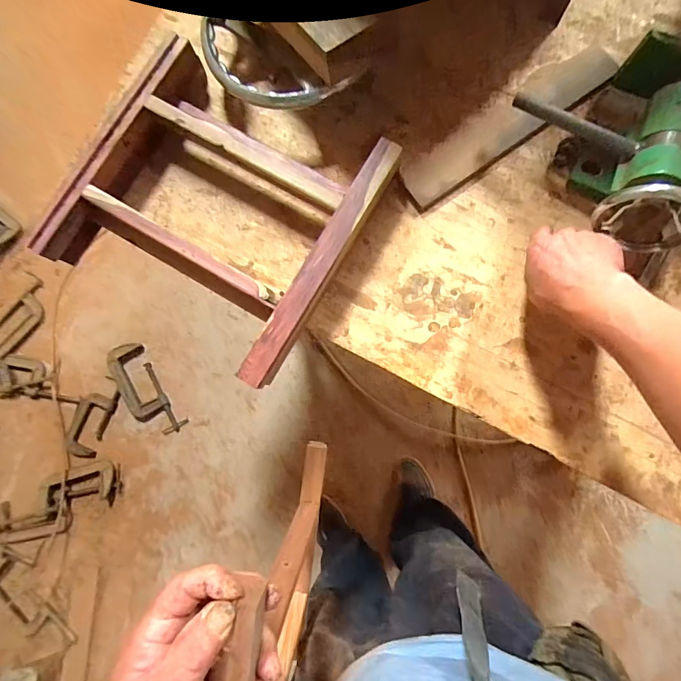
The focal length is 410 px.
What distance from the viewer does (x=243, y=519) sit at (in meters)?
1.21

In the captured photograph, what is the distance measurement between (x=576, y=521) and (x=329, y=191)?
1.11 metres

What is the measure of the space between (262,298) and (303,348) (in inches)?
29.93

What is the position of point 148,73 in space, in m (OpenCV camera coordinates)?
(-0.236, -0.329, 0.509)

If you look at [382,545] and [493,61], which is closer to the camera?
[493,61]

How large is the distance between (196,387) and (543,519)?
1.05m

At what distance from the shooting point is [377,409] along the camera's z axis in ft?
3.95

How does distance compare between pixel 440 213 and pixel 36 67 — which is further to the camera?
pixel 36 67

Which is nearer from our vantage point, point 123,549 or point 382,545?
point 382,545

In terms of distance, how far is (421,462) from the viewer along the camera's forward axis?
3.800 ft

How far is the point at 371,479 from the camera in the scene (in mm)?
1177

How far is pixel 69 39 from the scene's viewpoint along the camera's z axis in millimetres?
1418

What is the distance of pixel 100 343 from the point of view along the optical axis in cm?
126.6

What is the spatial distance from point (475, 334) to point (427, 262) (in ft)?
0.35

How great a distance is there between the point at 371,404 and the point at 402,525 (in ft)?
1.08

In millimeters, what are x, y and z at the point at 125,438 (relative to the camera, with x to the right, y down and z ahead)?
(-645, 293, 1238)

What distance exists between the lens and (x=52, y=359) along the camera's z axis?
4.097ft

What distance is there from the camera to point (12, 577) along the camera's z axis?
1212mm

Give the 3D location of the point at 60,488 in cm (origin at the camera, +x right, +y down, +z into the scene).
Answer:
(-82.1, 43.6, 121.3)

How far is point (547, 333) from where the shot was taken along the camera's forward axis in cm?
50.5

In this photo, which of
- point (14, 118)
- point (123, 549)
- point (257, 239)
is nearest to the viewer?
point (257, 239)

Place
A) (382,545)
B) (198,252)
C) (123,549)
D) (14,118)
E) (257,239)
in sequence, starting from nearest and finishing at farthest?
(198,252), (257,239), (382,545), (123,549), (14,118)

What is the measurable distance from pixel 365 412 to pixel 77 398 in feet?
2.82
